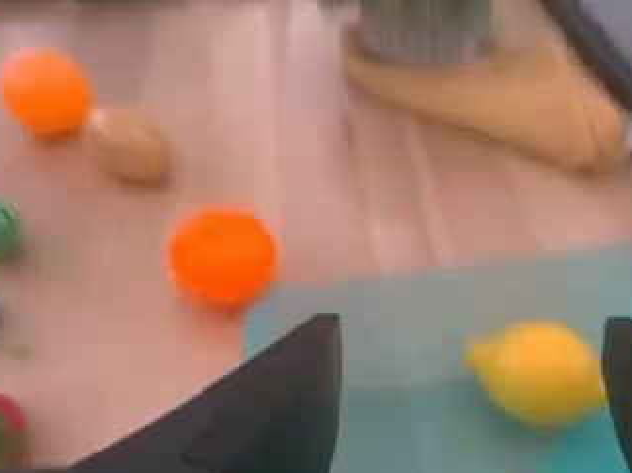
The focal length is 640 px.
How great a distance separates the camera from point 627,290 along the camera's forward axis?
0.264 meters

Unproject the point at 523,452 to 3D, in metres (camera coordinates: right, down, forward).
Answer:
(0.088, 0.092, 0.258)

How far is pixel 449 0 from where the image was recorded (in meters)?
0.390

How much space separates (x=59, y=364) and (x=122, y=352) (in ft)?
0.093

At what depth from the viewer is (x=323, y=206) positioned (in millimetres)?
383

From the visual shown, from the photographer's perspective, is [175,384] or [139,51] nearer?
[175,384]

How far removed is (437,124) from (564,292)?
20.1cm

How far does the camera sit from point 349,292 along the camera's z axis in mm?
254

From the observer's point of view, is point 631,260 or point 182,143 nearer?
point 631,260

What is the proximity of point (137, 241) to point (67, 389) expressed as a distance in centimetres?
9.6

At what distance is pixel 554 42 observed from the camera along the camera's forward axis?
1.381 feet

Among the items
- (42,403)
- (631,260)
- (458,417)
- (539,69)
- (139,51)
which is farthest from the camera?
(139,51)

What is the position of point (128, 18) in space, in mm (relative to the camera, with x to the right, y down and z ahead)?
(-158, -187, 577)

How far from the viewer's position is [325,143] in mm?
428

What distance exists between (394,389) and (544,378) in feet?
0.236

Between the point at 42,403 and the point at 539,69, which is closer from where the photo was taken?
the point at 42,403

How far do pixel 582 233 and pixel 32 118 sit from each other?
0.351 metres

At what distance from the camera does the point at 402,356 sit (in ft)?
0.926

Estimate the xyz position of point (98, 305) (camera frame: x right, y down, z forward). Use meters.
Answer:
(-0.110, 0.036, 0.345)

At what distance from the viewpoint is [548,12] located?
531mm

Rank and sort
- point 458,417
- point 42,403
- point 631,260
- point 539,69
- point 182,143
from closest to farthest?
point 631,260 → point 458,417 → point 42,403 → point 539,69 → point 182,143

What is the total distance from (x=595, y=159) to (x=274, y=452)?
0.353 meters

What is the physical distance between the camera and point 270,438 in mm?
71
